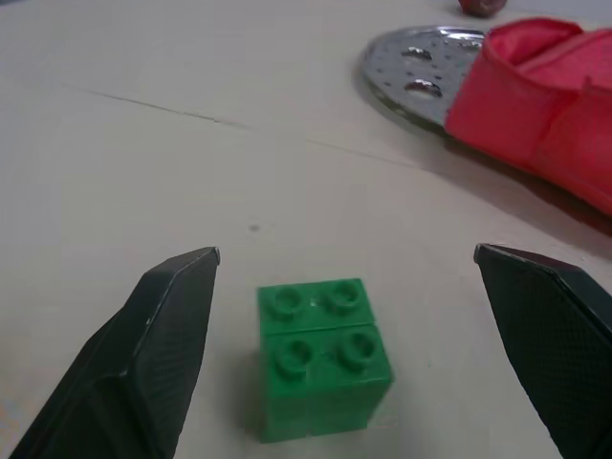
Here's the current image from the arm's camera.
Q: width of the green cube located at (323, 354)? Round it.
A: 3 centimeters
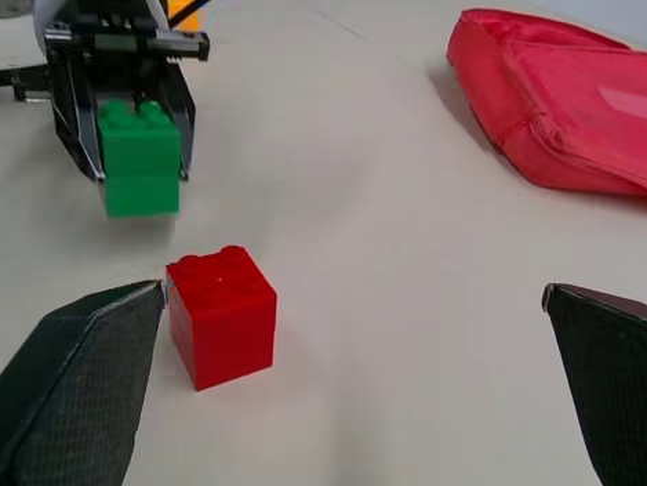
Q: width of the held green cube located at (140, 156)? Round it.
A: 3 centimeters
